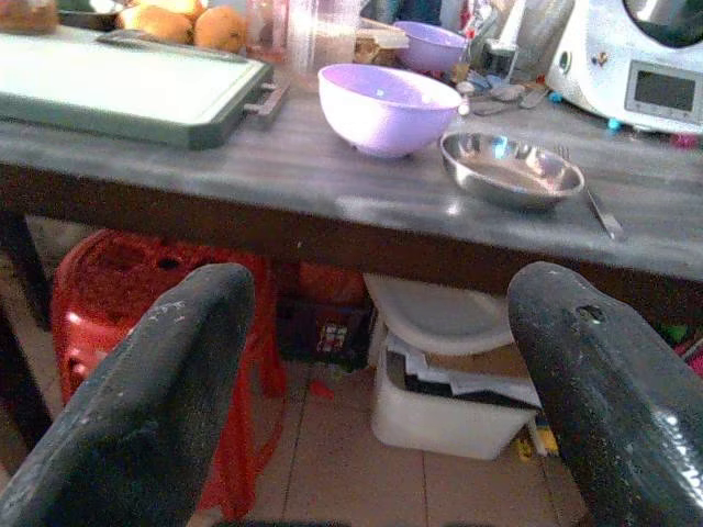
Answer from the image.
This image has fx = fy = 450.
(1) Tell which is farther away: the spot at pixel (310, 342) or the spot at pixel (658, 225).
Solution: spot at pixel (310, 342)
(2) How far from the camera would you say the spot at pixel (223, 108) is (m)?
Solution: 0.412
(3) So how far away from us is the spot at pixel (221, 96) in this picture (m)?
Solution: 0.443
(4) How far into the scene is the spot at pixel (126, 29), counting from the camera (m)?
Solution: 0.611
